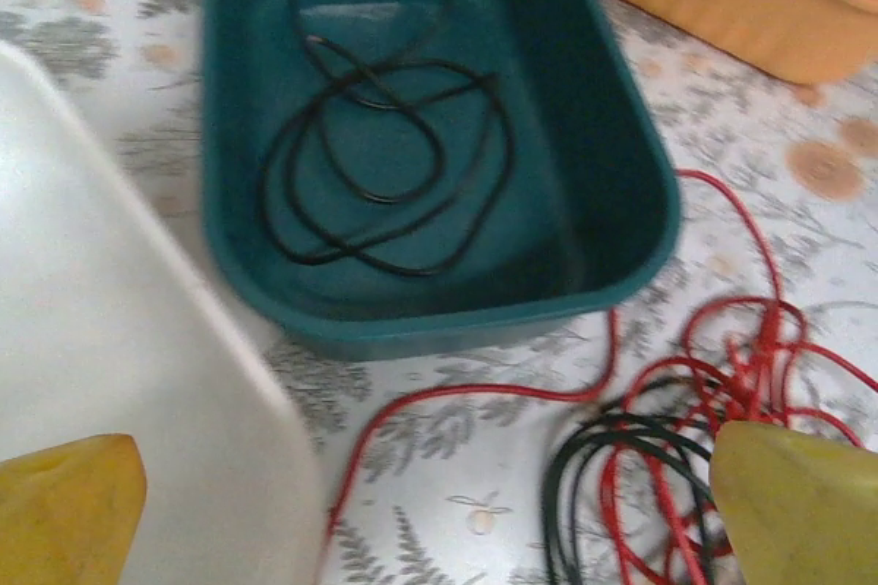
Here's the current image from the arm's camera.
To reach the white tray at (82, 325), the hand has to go left.
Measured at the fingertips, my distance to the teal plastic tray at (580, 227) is eighteen centimetres.
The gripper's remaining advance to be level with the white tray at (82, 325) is eleven centimetres.
